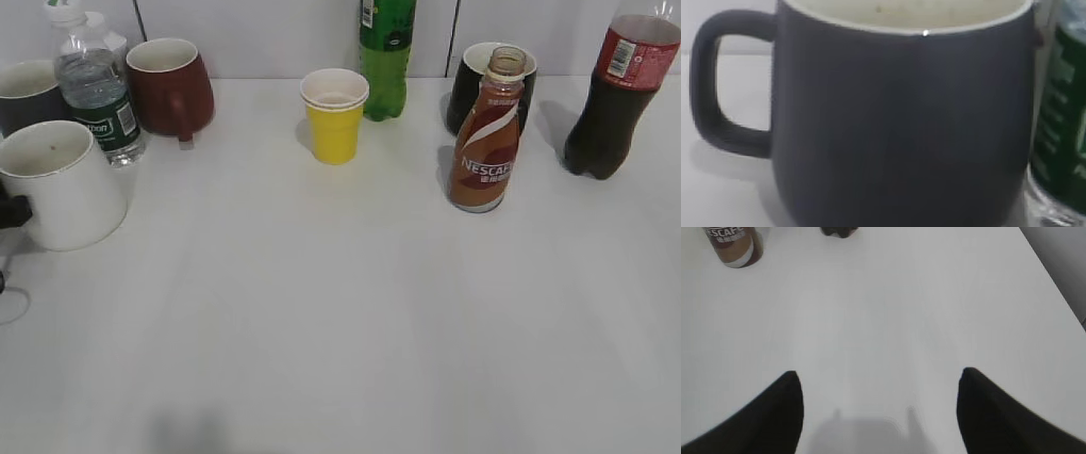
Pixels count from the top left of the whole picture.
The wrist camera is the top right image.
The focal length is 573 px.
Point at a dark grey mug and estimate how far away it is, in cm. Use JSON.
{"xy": [900, 120], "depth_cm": 15.4}
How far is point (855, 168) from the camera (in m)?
0.163
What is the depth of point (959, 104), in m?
0.156
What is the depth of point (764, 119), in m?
0.268
